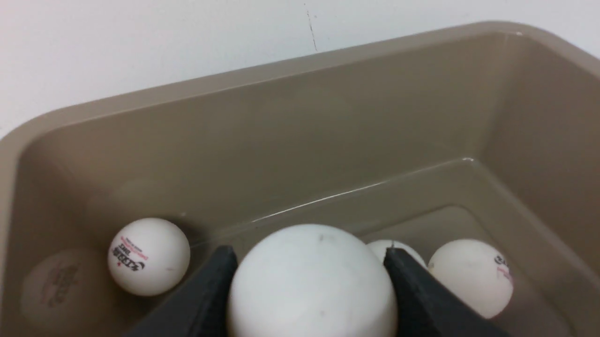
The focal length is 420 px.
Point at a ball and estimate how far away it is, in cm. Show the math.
Position in the image: (148, 252)
Opposite edges: (108, 257), (189, 257)
Apparent size = 189 − 108 = 81 px
Actual size ≈ 3.9 cm
Distance = focal length × actual size / apparent size = 420 × 3.9 / 81 = 20.2 cm
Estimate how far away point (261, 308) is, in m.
0.087
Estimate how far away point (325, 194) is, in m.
0.265
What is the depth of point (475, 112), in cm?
26.8
